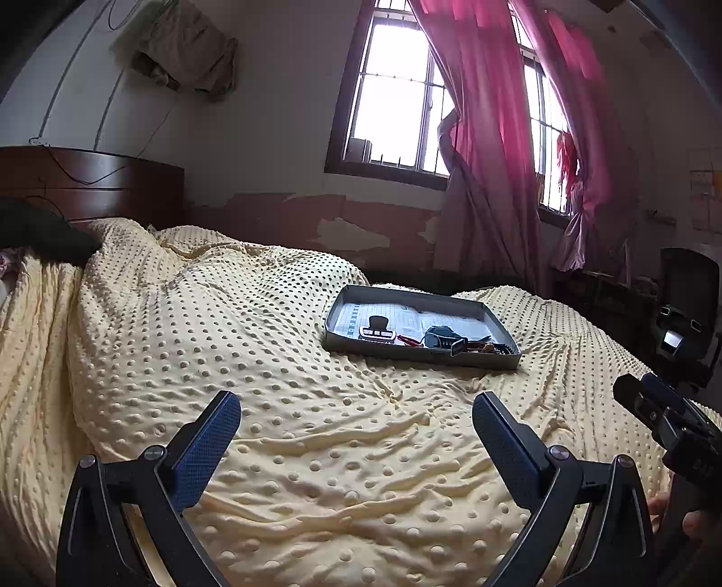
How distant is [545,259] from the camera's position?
4.076 ft

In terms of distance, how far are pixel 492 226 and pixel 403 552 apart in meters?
1.440

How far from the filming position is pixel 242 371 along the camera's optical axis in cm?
28.5

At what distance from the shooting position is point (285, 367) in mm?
314

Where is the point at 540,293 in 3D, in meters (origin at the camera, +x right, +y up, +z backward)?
(0.965, 0.114, -1.230)

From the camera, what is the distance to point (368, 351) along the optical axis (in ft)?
1.432

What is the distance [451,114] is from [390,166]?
0.516 metres

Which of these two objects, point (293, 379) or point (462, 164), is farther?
point (462, 164)

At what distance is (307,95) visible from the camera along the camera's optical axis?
117.7cm

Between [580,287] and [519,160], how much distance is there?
2.397 ft

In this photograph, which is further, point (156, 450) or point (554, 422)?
point (554, 422)

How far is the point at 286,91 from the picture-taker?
3.825 ft

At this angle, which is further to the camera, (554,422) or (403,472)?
(554,422)

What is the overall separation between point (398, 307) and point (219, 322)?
39.4 cm

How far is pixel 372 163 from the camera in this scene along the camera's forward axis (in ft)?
4.361

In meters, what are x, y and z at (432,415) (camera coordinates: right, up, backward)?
(0.087, -0.115, -0.297)

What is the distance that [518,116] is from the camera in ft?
3.262

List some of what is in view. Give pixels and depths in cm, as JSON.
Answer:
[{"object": "yellow dotted blanket", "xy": [226, 352], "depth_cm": 30.3}]
